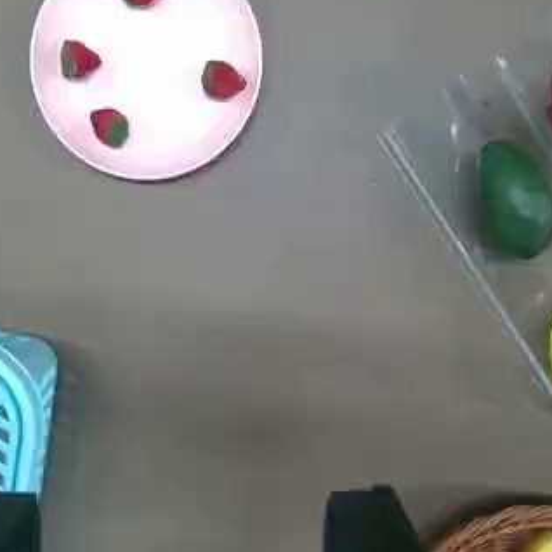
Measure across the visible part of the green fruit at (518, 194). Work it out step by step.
Real size ≈ 8.7 cm
Endpoints: (518, 146), (518, 256)
Apparent size = 256 - 146 = 110 px
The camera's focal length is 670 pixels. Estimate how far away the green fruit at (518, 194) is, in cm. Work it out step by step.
Depth = focal length × real size / apparent size = 670 × 8.7 / 110 = 53.0 cm
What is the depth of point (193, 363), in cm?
63.1
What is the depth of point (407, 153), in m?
0.60
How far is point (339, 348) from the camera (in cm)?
62.5
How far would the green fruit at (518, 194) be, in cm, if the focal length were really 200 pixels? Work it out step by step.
Depth = focal length × real size / apparent size = 200 × 8.7 / 110 = 15.8 cm
